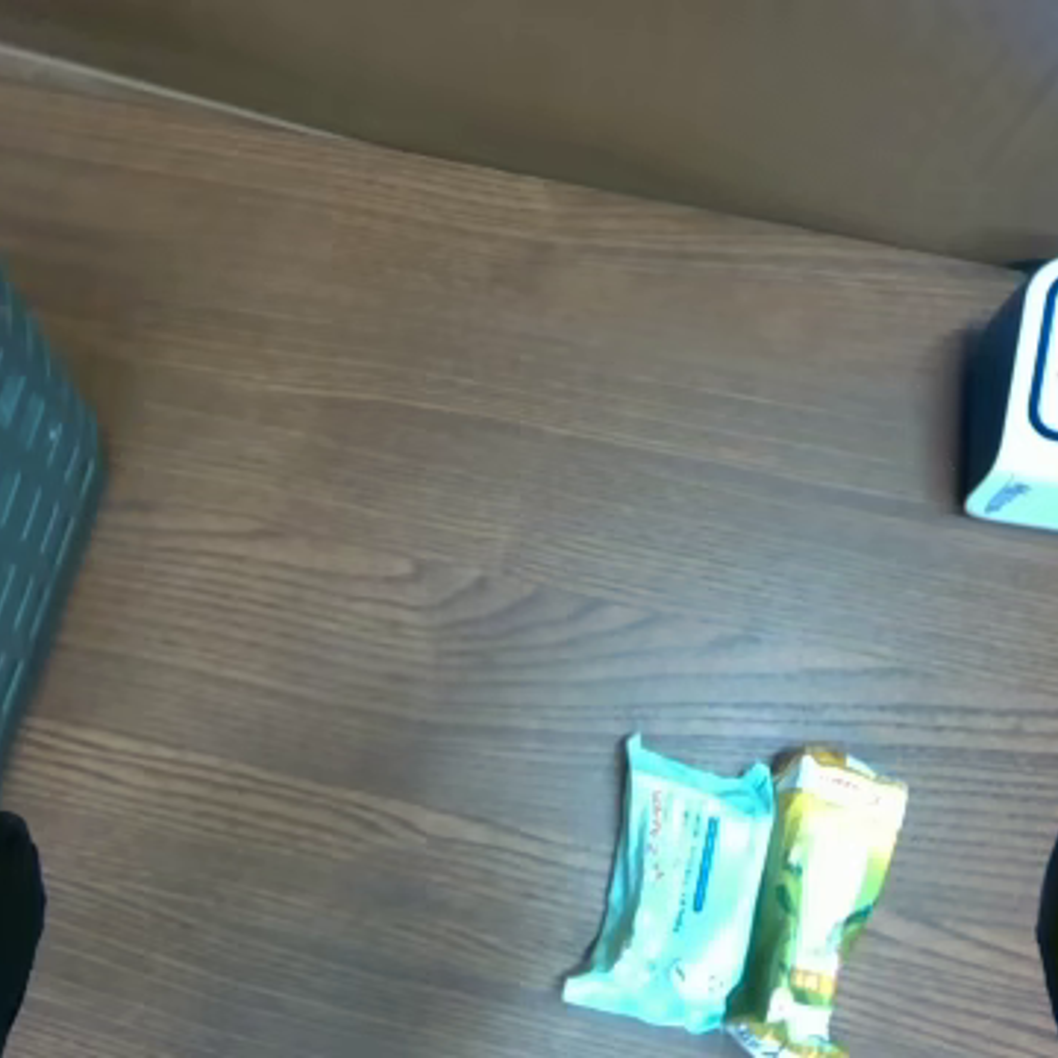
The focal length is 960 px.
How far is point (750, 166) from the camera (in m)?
0.556
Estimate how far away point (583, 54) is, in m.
0.514
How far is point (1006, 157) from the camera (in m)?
0.503
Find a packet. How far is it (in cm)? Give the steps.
Position in the image: (659, 980)
Edge pixels: (617, 871), (753, 905)
Apparent span = sqrt((753 - 617)^2 + (905 - 871)^2) = 140 px
True span: about 6.4 cm
Distance from the camera = focal length * true span / apparent span = 960 * 6.4 / 140 = 43.9 cm
